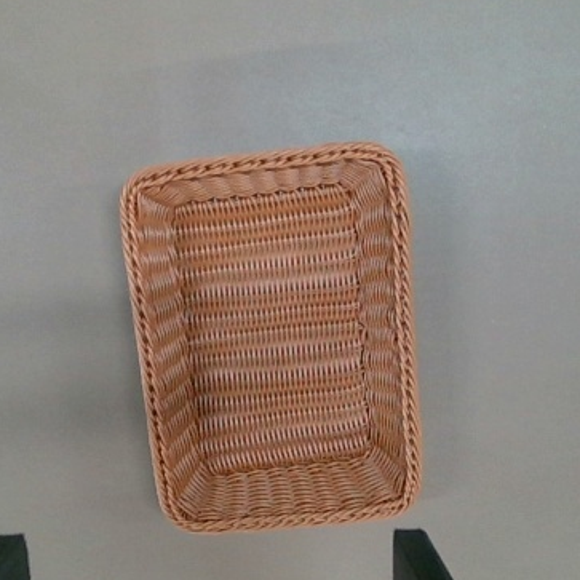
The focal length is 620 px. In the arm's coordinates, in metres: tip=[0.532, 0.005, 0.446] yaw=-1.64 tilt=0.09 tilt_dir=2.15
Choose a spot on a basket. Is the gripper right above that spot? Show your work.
Basket: pixel (269, 258)
Spot straight below the gripper: (269, 302)
Offset right in the picture: about 0.000 m
Offset up in the picture: about 0.042 m
Picture right, in the arm's axes = (cos(yaw), sin(yaw)) = (cos(-1.64), sin(-1.64)) = (-0.069, -0.998)
Picture up, in the arm's axes = (-sin(yaw), cos(yaw)) = (0.998, -0.069)
Move = offset right * picture right + offset up * picture up = 0.000 * (-0.069, -0.998) + 0.042 * (0.998, -0.069) = (0.042, -0.003) m
Target = tip + move = (0.532, 0.005) + (0.042, -0.003) = (0.574, 0.002) m
Length of the move = sqrt(0.042^2 + (-0.003)^2) = 0.042 m
Lined up (within 0.02 m)? 0.042 >= 0.02, so no
